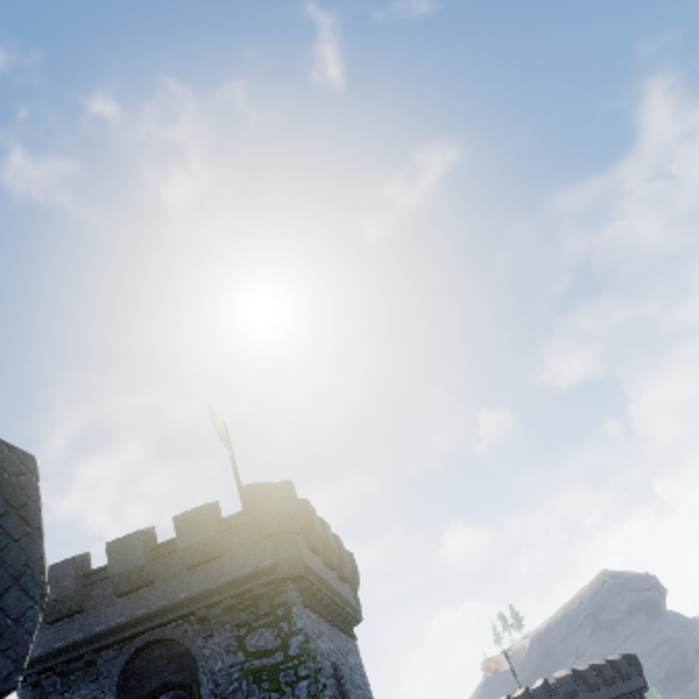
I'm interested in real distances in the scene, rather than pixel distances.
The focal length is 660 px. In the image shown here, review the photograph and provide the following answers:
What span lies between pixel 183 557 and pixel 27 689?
21.9ft

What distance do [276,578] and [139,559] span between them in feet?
15.4

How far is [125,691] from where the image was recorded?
21092mm

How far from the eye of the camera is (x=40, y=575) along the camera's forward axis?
474 centimetres

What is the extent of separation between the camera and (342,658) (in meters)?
24.6

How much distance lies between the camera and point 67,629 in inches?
849

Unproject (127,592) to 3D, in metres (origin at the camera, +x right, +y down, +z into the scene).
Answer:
(-7.45, 8.09, 21.60)

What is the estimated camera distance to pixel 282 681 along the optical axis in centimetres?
1995

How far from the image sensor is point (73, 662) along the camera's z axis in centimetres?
2145

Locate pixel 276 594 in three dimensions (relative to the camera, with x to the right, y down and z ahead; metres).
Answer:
(-2.45, 7.95, 21.29)

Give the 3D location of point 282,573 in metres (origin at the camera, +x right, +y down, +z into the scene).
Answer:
(-2.23, 7.21, 21.06)

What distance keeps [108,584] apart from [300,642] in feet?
22.8

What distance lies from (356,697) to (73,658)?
10.2 metres

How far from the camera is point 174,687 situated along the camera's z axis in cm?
2099

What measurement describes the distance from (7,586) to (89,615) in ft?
64.4

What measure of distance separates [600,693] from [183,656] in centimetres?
5132

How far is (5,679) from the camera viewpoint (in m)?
4.17

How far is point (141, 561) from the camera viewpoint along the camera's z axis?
21.7m
